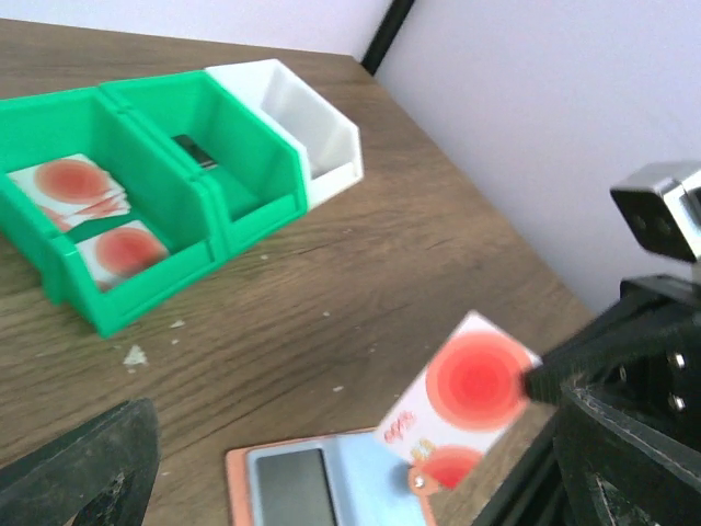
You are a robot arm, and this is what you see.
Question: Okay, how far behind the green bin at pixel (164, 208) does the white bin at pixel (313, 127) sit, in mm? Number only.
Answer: 177

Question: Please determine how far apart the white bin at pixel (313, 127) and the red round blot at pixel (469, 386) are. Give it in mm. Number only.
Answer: 431

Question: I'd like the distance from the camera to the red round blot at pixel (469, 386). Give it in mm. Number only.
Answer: 211

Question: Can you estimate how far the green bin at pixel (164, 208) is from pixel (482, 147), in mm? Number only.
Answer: 599

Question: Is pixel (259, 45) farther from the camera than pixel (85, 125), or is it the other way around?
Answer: pixel (259, 45)

